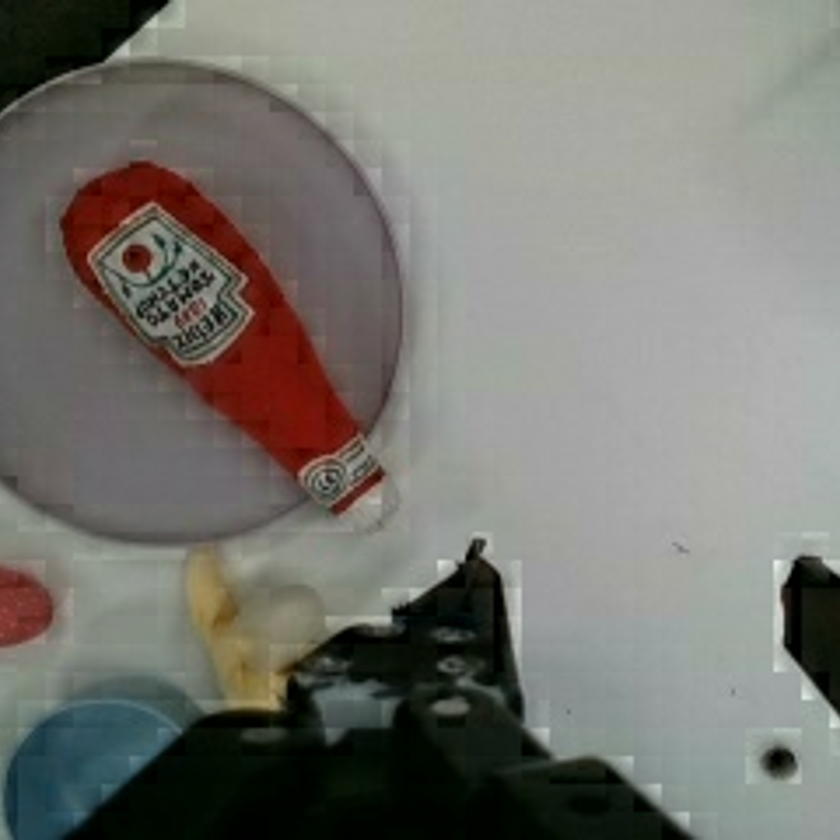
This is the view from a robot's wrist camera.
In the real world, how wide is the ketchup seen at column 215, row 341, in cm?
6.1 cm

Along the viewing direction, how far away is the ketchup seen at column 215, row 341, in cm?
51.9 cm

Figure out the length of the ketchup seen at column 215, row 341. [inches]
8.2 in

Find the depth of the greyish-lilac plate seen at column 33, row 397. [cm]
54.4 cm

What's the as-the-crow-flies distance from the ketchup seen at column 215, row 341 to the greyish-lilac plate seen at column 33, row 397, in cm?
10.3 cm

